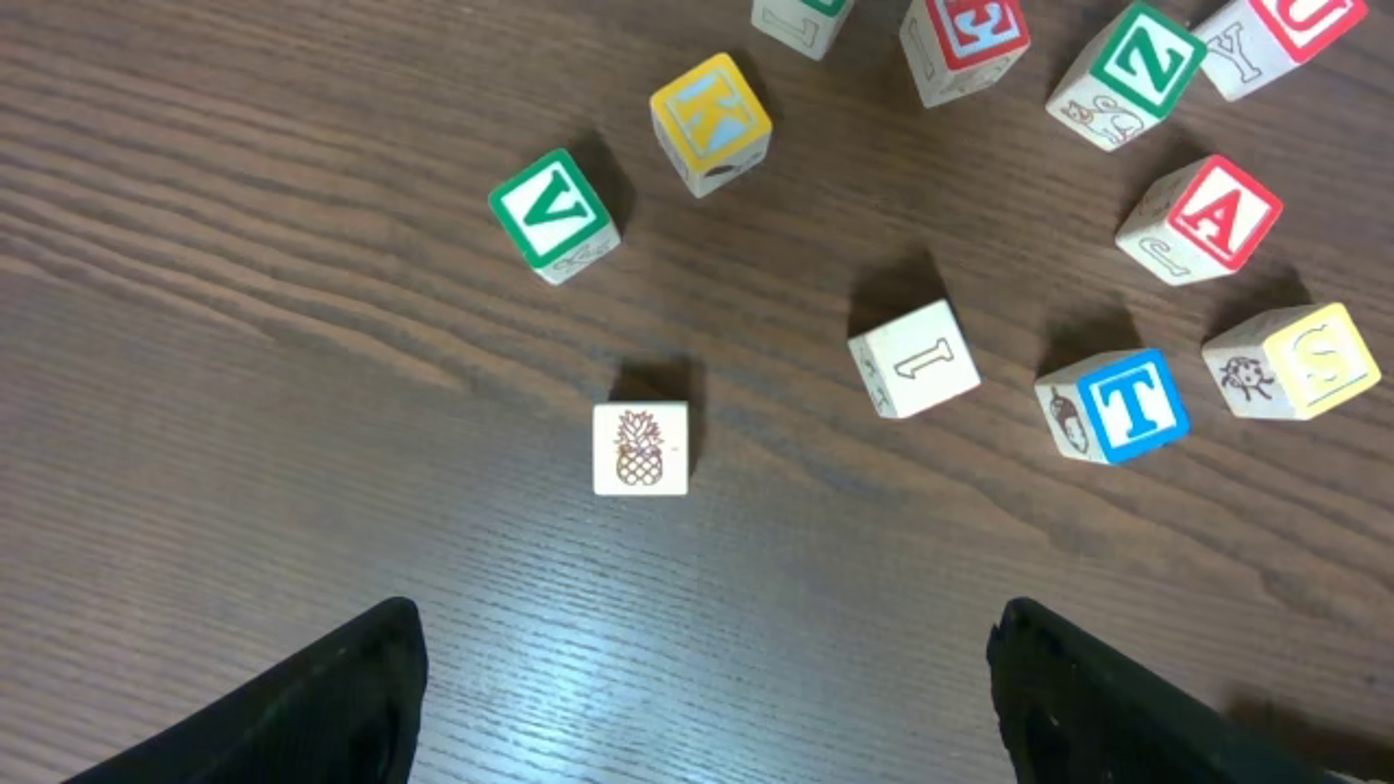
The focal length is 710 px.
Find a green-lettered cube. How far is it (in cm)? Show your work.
Location: (549, 207)
Edge pixels: (517, 243), (593, 192)
Size in the image = √((593 − 517)² + (243 − 192)²) = 92 px
Real size ≈ 2.9 cm
Depth = focal length × real size / size in the image = 710 × 2.9 / 92 = 22.4 cm
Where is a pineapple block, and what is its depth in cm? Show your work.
Location: (641, 427)
Edge pixels: (593, 448), (687, 448)
Size in the image = 687 − 593 = 94 px
Real size ≈ 3.0 cm
Depth = focal length × real size / size in the image = 710 × 3.0 / 94 = 22.7 cm
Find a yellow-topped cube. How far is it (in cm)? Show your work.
Location: (713, 127)
Edge pixels: (666, 153), (755, 97)
Size in the image = √((755 − 666)² + (153 − 97)²) = 105 px
Real size ≈ 3.4 cm
Depth = focal length × real size / size in the image = 710 × 3.4 / 105 = 23.0 cm
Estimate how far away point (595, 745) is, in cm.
25.9
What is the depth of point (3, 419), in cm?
25.9
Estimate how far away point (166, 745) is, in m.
0.060
